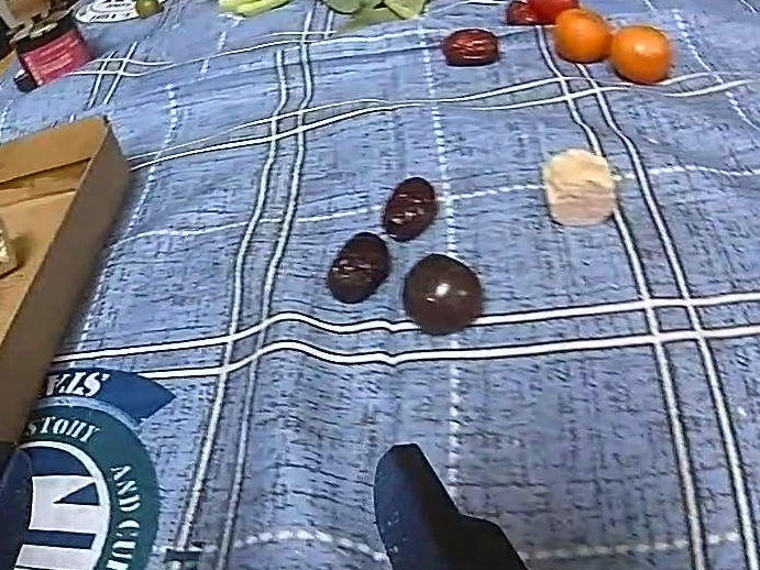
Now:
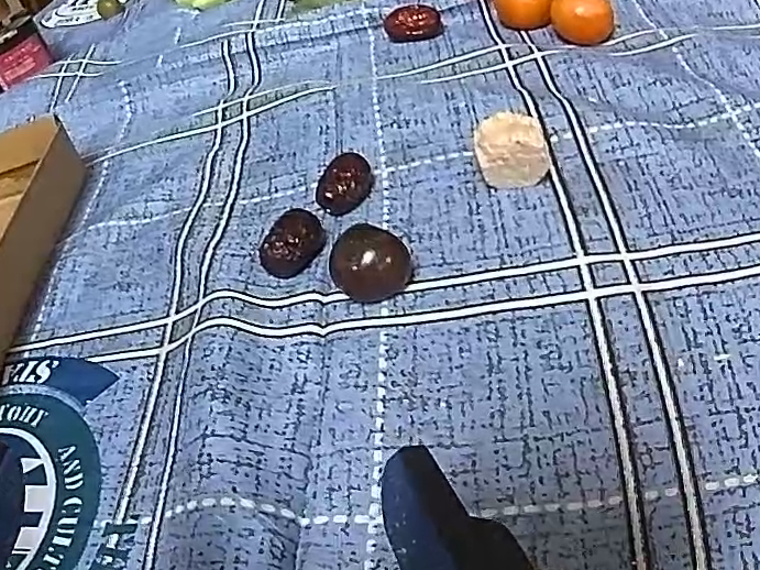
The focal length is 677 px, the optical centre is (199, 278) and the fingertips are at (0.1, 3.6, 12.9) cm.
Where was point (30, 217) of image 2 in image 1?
[78, 220]
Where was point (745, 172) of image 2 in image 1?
out of view
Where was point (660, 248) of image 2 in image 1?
[721, 295]
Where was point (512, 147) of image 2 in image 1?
[584, 186]
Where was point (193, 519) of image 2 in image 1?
[266, 552]
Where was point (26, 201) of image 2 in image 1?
[76, 204]
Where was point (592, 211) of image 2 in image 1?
[656, 254]
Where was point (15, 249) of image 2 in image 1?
[64, 253]
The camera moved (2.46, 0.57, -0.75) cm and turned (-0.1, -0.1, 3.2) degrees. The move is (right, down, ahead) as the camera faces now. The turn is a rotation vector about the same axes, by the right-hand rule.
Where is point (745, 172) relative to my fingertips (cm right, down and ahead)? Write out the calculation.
Same point in image 1: out of view, so can't triangulate
Estimated depth: about 18.9 cm
Right of the camera: about 20.3 cm
Down from the camera: about -4.0 cm
From the fingertips = (right, down, depth) - fingertips = (20.3, -4.0, 18.9) - (0.1, 3.6, 12.9) = (20.2, -7.6, 6.0) cm
Is that point where the fingertips would close? no
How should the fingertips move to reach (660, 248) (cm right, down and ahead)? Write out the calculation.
Same point in image 1: (721, 295)
Lens distortion: too large to triangulate
Estimated depth: about 18.6 cm
Right of the camera: about 15.2 cm
Down from the camera: about -1.0 cm
From the fingertips = (right, down, depth) - fingertips = (15.2, -1.0, 18.6) - (0.1, 3.6, 12.9) = (15.1, -4.6, 5.7) cm
Is that point where the fingertips would close? no
